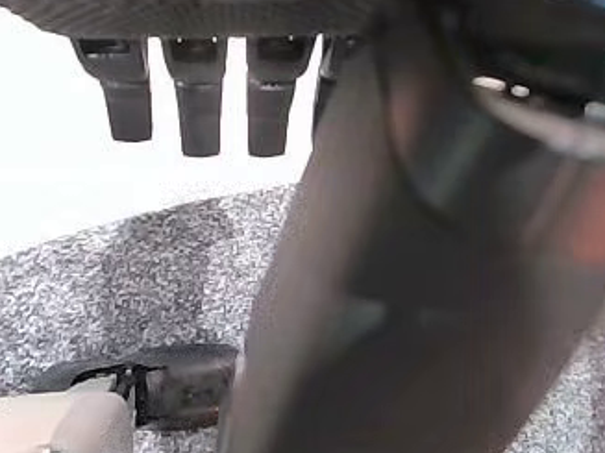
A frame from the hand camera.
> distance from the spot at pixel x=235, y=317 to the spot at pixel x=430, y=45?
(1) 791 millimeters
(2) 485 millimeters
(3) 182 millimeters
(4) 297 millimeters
(2)
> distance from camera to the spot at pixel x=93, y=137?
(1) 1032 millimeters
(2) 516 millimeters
(2)
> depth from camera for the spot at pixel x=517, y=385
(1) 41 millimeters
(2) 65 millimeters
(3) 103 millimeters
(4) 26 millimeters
(2)
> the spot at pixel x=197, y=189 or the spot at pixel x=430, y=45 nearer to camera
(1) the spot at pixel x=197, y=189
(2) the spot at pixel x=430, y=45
(2)
